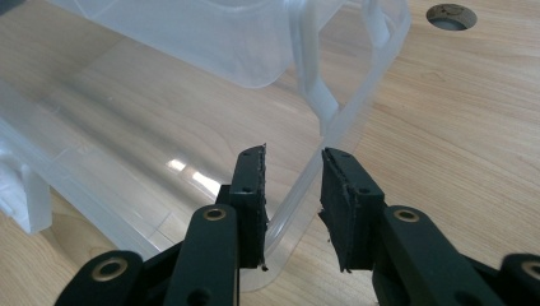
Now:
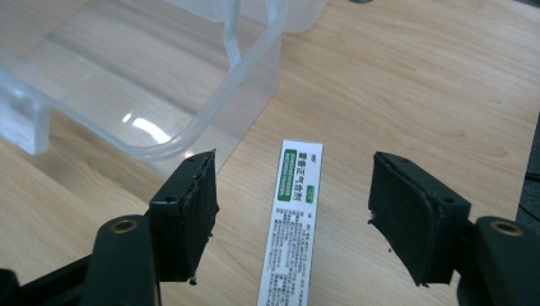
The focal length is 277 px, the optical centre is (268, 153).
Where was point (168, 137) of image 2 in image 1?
hidden
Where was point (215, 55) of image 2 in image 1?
[268, 101]
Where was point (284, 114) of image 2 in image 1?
hidden
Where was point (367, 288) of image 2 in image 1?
out of view
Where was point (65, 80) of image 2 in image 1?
[77, 135]
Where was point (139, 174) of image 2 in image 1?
hidden
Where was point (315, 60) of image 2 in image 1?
[407, 106]
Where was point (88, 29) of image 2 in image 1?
[113, 73]
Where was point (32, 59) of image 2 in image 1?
[45, 109]
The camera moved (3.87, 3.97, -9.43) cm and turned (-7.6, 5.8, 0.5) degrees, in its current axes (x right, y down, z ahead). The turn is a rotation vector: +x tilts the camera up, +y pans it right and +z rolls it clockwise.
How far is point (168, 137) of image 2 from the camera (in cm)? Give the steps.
Same point in image 1: hidden, so can't triangulate
Estimated depth ≈ 29.5 cm
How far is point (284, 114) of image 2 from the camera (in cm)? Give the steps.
Same point in image 1: hidden, so can't triangulate
Estimated depth ≈ 30.6 cm
